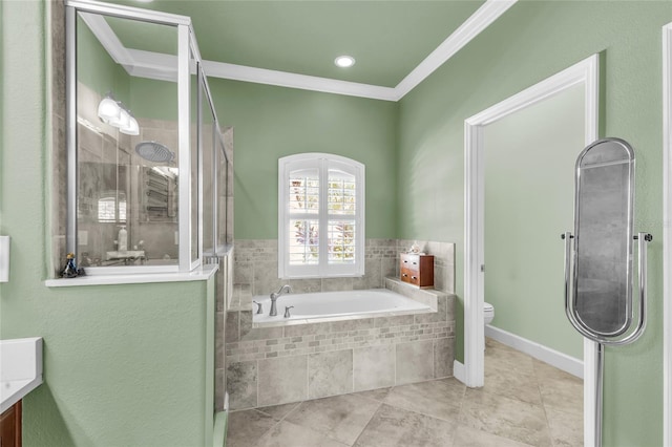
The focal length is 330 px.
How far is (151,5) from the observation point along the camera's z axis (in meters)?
2.40

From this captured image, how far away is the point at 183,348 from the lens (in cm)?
138

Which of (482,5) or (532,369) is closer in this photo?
(482,5)

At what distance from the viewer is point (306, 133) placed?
3.61m

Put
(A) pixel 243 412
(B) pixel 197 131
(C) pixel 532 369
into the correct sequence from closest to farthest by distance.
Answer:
1. (B) pixel 197 131
2. (A) pixel 243 412
3. (C) pixel 532 369

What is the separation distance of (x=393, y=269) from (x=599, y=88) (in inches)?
104

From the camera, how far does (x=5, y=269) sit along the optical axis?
123cm

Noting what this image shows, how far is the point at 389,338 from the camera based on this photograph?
2676 millimetres

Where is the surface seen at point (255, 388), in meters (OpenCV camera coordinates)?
(-0.58, 1.20, 2.38)

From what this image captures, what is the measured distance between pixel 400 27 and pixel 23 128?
8.17ft

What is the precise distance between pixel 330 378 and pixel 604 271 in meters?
1.89

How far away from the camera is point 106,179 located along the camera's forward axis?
1440 mm

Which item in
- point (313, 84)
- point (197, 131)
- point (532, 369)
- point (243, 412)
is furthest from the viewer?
point (313, 84)

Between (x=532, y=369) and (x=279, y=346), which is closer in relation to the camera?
(x=279, y=346)

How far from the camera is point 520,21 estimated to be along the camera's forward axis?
2.16 metres

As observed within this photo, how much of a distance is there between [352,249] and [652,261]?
8.64 feet

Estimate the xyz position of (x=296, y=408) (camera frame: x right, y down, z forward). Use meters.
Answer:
(-0.28, 1.33, 2.36)

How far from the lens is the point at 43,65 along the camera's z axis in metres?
1.26

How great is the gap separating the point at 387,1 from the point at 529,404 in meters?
3.06

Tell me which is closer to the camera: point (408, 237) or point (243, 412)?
point (243, 412)

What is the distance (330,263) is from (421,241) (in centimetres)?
103

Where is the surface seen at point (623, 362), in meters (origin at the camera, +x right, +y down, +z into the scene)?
(1.35, 0.65, 1.55)

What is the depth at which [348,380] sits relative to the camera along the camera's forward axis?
2561 millimetres
